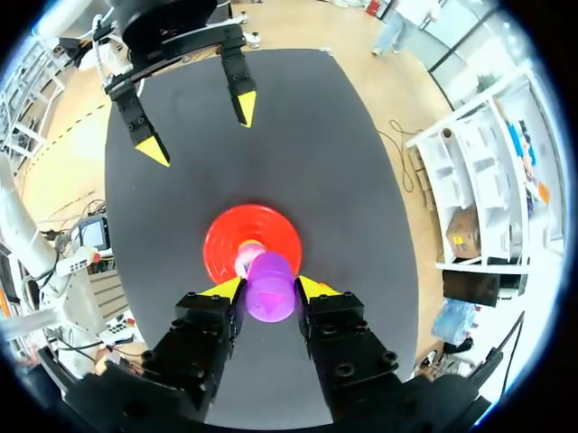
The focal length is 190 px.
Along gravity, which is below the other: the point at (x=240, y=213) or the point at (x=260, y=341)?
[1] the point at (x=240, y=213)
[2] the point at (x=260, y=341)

[2] the point at (x=260, y=341)

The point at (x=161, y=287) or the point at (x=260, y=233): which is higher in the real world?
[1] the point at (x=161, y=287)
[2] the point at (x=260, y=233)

[2] the point at (x=260, y=233)

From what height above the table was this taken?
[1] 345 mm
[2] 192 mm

[1] 345 mm

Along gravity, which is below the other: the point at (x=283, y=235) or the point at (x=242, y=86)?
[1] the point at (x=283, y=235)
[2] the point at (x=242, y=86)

[1] the point at (x=283, y=235)

